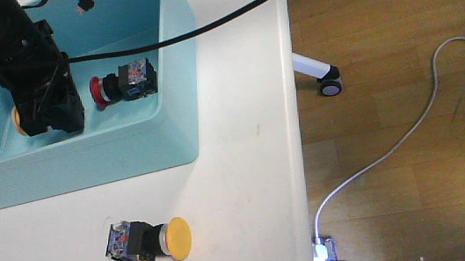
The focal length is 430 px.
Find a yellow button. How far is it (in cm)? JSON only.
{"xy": [178, 234], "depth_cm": 39.5}
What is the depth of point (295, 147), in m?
0.414
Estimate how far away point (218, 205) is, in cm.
41.9
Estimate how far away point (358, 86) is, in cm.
135.1
